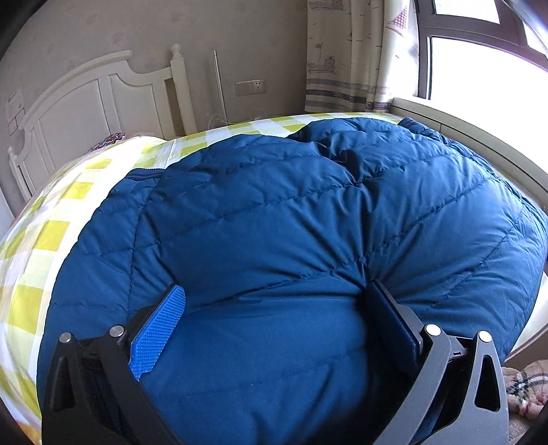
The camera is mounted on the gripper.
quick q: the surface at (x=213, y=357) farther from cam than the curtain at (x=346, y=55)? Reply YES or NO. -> NO
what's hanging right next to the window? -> A light patterned curtain is hanging beside the window.
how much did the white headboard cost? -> Can't tell from the photo
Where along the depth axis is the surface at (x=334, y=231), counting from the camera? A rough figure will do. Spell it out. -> twelve centimetres
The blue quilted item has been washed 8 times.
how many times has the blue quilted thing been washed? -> It's been washed 8 times.
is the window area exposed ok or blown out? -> Blown out, nearly pure white
